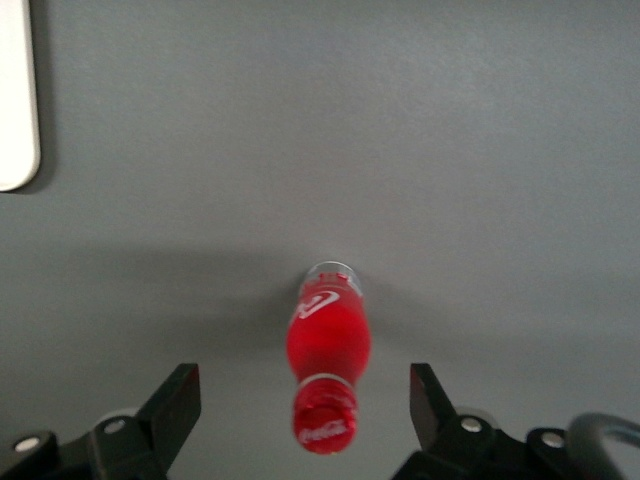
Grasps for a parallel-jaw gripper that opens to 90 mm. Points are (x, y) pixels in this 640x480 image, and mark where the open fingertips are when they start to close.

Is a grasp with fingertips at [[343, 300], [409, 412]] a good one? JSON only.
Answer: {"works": false, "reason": "slips"}

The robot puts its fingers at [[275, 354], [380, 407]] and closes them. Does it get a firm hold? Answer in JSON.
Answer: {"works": true}

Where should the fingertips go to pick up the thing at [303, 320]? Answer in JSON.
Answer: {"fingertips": [[274, 371], [377, 375]]}

